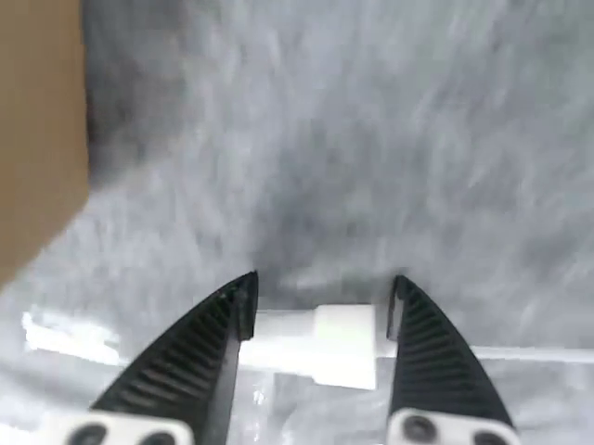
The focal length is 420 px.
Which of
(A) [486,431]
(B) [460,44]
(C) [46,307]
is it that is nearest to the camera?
(A) [486,431]

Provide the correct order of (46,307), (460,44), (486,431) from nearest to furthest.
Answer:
(486,431), (460,44), (46,307)

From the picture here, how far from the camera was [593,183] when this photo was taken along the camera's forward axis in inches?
4.94

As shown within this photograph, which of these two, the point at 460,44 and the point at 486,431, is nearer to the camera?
the point at 486,431

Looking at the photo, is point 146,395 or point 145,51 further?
point 145,51

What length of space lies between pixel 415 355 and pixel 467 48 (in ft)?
0.267

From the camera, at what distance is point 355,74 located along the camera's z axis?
0.119m

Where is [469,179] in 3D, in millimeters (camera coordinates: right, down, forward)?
(54, -13, 129)

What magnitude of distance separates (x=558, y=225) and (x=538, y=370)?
59 millimetres

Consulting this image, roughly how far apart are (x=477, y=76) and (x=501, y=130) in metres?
0.017

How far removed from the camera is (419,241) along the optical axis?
140 millimetres

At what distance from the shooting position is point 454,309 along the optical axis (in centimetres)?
15.2

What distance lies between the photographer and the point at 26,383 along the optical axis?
0.189m

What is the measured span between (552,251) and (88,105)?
6.12 inches

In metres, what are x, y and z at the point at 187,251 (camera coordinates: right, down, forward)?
(-0.038, 0.011, 0.152)

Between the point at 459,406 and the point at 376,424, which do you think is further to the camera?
the point at 376,424

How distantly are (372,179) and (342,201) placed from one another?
0.012m

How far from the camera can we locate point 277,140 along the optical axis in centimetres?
13.0

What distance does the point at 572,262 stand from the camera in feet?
0.455

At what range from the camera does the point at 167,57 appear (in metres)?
0.123

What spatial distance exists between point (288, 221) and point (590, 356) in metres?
0.119

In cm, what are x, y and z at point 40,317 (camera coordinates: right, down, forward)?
(-10.3, 3.9, 17.2)

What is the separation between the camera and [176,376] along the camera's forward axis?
0.091 metres
